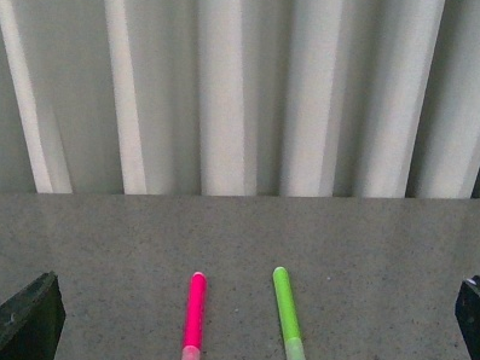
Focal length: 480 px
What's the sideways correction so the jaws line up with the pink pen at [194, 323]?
2.5 centimetres to the left.
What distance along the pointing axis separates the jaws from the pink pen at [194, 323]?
About 23.5 centimetres.
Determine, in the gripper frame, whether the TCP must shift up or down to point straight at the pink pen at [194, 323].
Down.
